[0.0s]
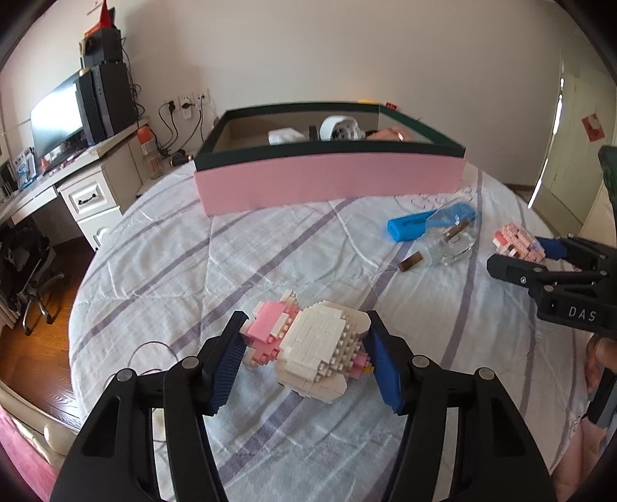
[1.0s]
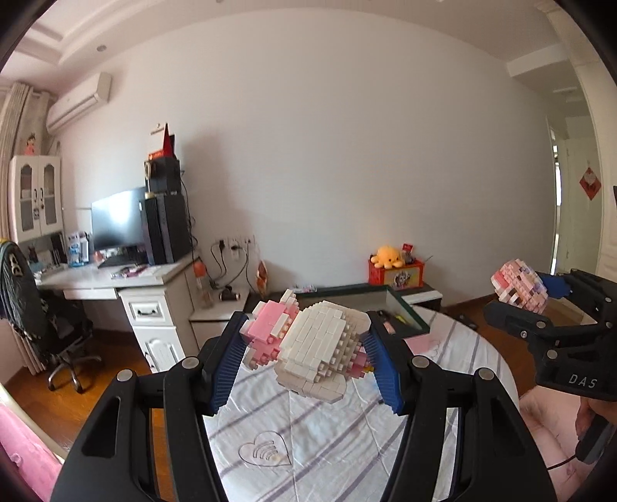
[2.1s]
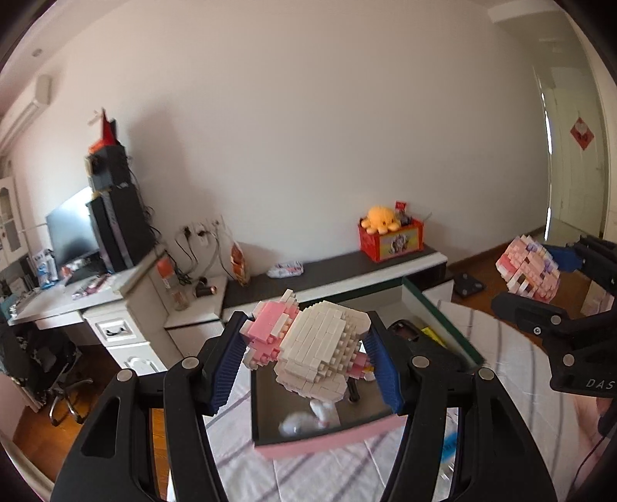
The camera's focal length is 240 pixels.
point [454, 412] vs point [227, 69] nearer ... point [454, 412]
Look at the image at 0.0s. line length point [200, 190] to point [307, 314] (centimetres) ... 15.4
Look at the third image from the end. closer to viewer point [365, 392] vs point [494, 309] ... point [365, 392]
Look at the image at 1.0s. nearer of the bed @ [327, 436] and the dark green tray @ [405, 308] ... bed
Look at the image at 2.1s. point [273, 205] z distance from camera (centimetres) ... 122.6
